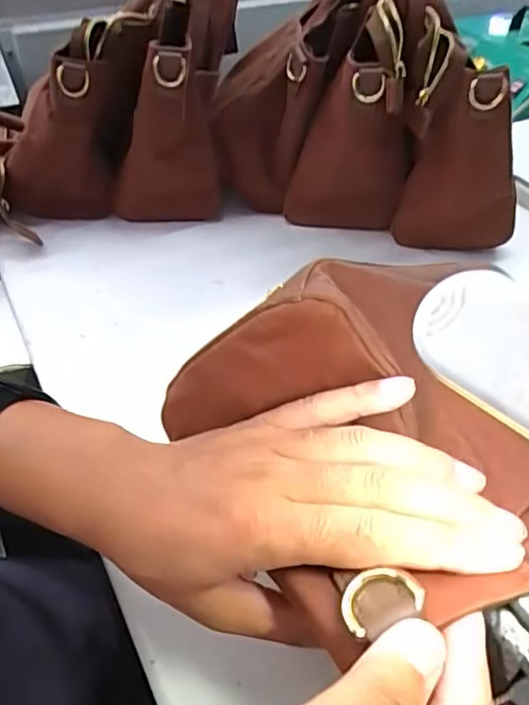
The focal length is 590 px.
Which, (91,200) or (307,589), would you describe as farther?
(91,200)

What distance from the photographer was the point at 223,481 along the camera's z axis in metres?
0.24

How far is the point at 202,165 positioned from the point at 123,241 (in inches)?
4.46

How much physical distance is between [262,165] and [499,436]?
0.48 metres

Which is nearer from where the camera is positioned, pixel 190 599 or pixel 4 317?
pixel 190 599

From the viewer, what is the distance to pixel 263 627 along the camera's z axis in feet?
0.81

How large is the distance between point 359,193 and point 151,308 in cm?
23.9

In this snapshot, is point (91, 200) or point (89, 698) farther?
point (91, 200)

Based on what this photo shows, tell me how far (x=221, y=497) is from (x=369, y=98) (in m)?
0.43

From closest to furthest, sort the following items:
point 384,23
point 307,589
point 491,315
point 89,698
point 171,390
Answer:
point 491,315 → point 307,589 → point 171,390 → point 89,698 → point 384,23

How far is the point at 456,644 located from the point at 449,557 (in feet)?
0.10

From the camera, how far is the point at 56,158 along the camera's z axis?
59.1 cm

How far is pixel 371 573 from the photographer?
0.21 metres

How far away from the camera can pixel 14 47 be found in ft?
3.37

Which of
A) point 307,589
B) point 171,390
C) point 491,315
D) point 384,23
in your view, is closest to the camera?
point 491,315

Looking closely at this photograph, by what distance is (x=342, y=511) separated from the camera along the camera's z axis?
22.1 centimetres

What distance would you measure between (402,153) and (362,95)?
0.252 feet

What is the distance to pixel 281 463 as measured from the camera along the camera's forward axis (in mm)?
242

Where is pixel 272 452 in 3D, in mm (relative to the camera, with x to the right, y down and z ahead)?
(3, 43, 248)

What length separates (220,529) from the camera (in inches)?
8.98

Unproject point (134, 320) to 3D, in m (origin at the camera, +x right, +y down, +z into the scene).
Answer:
(-0.133, -0.031, 0.592)

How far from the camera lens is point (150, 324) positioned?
0.59 metres

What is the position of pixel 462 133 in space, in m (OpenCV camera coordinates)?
(0.173, -0.191, 0.557)
